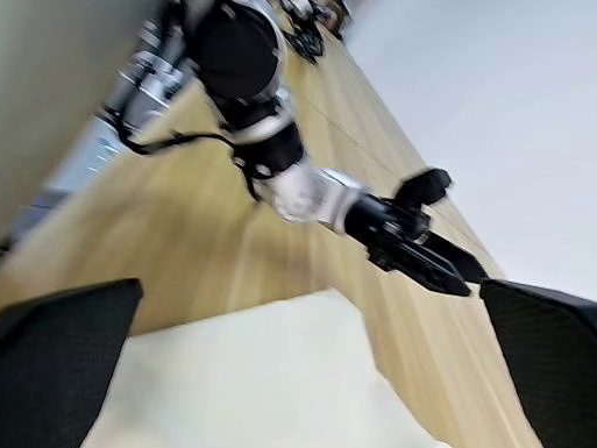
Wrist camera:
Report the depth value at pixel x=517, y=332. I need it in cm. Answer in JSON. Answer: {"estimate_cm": 8.1}
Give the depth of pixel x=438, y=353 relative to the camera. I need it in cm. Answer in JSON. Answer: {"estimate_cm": 50.2}
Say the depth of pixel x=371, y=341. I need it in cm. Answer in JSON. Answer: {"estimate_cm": 41.7}
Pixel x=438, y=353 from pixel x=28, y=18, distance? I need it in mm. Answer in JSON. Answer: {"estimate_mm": 542}
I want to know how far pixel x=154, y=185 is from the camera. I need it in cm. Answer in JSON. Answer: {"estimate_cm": 36.8}
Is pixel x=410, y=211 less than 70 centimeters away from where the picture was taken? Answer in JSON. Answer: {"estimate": true}
